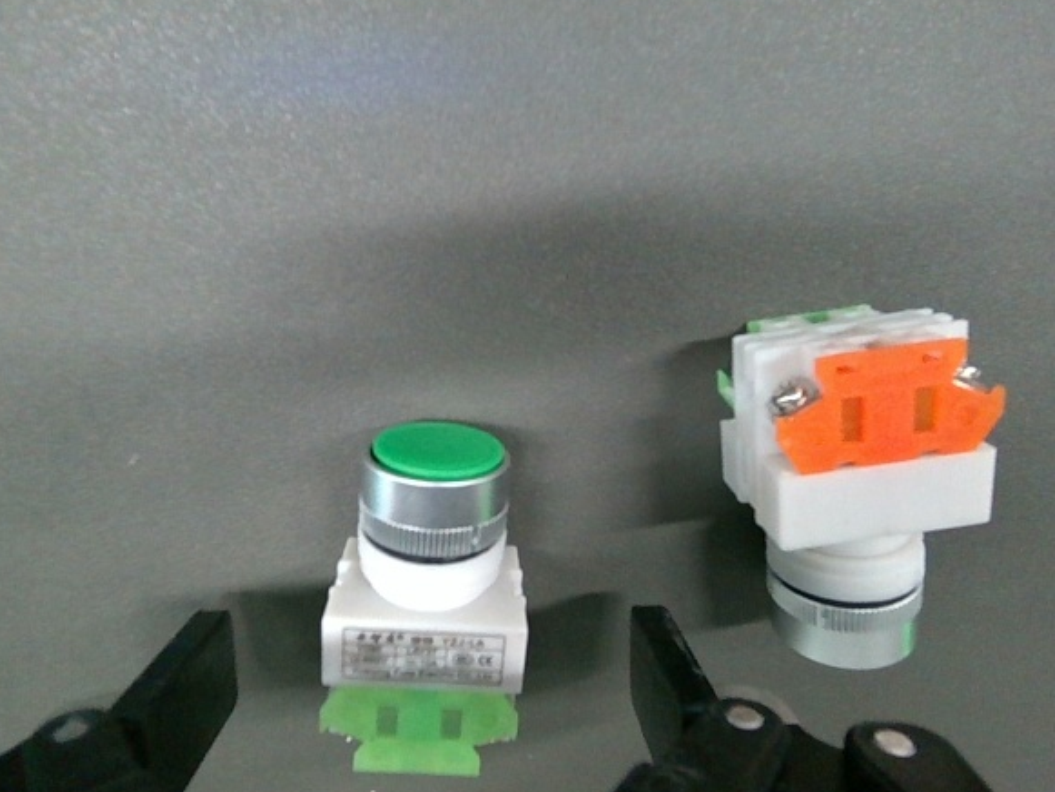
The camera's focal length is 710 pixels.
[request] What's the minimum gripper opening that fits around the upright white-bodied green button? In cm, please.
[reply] 3.6 centimetres
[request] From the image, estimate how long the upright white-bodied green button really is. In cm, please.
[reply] 6.6 centimetres
